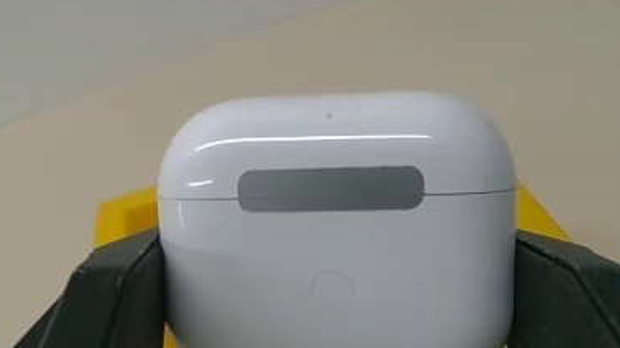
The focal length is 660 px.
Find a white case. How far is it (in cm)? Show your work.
Location: (340, 227)
Opposite edges: (163, 242), (513, 242)
Span in pixels = 513 - 163 = 350 px
Actual span ≈ 4.7 cm
Depth = focal length * actual span / span in pixels = 660 * 4.7 / 350 = 8.9 cm
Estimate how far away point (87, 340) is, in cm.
6.6
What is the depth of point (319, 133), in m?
0.087
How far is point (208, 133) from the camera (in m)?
0.089
